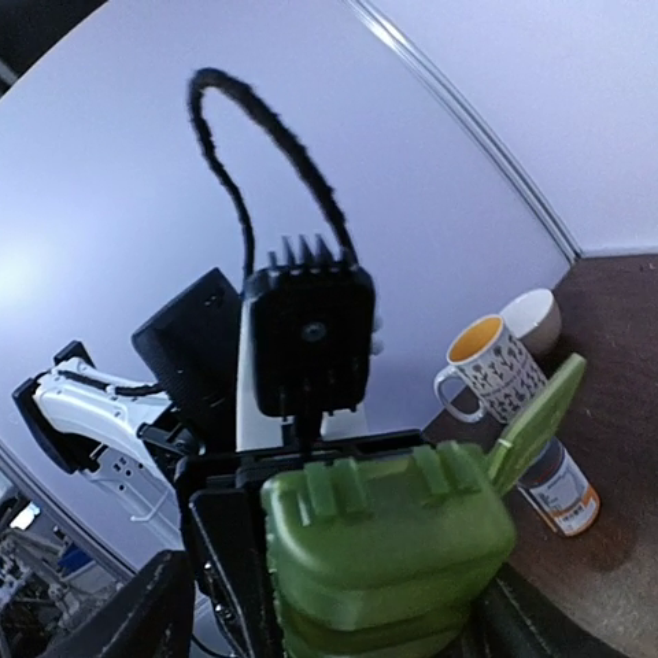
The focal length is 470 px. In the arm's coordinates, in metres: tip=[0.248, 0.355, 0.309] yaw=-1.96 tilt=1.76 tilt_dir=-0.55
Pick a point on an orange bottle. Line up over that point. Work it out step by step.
Orange bottle: at (557, 487)
Going straight down, the gripper lands: below the picture
Offset right in the picture ≈ 0.065 m
Offset up in the picture ≈ 0.224 m
Picture right, in the arm's axes = (cos(yaw), sin(yaw)) = (cos(-1.96), sin(-1.96)) = (-0.379, -0.925)
Picture up, in the arm's axes = (-sin(yaw), cos(yaw)) = (0.925, -0.379)
Move = offset right × picture right + offset up × picture up = 0.065 × (-0.379, -0.925) + 0.224 × (0.925, -0.379) = (0.183, -0.145) m
Target = tip + move = (0.248, 0.355) + (0.183, -0.145) = (0.431, 0.210) m
Distance to move = √(0.183² + (-0.145)²) = 0.233 m
Lined up already (within 0.02 m)? 0.233 ≥ 0.02, so no
